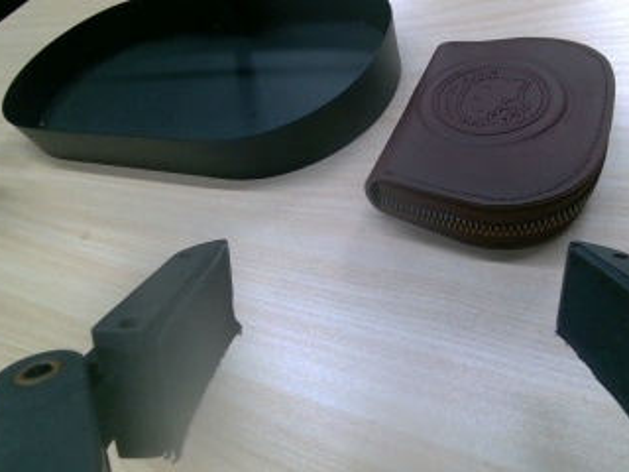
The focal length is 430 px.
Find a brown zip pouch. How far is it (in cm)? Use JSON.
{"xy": [486, 172], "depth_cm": 16.1}
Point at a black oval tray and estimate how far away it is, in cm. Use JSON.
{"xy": [227, 89], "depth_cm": 28.7}
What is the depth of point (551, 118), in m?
0.169
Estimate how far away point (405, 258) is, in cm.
17.9
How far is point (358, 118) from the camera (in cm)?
22.4
